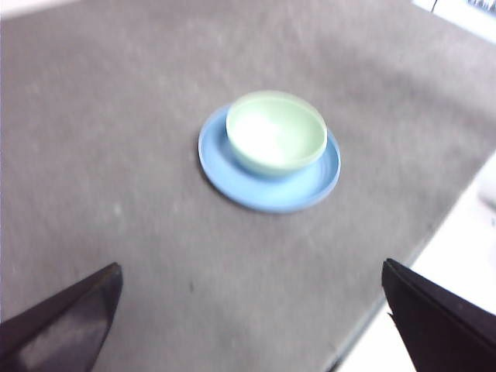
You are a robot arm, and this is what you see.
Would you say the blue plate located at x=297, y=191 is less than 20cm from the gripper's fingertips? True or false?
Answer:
false
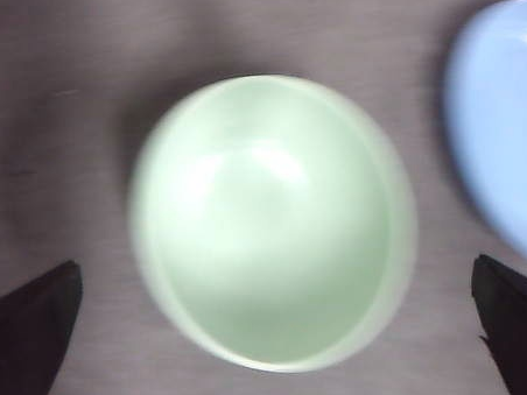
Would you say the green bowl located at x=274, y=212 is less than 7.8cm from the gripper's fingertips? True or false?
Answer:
false
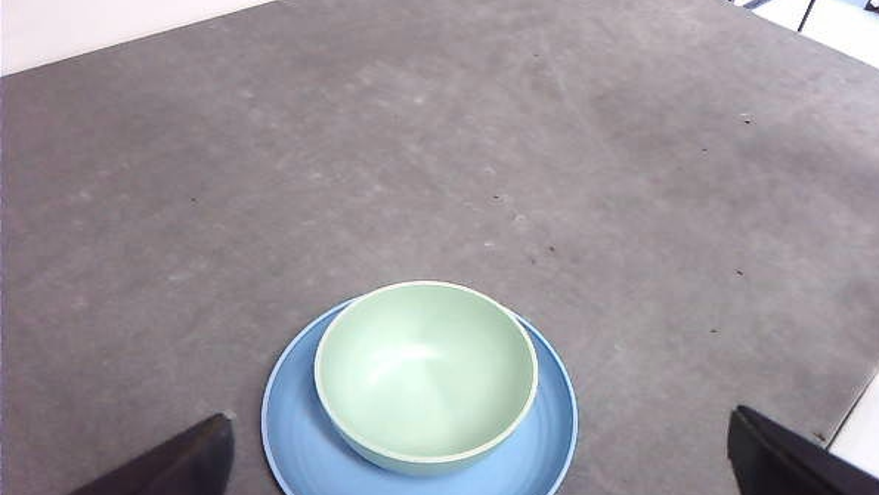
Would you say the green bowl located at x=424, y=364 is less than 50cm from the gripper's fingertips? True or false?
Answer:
true
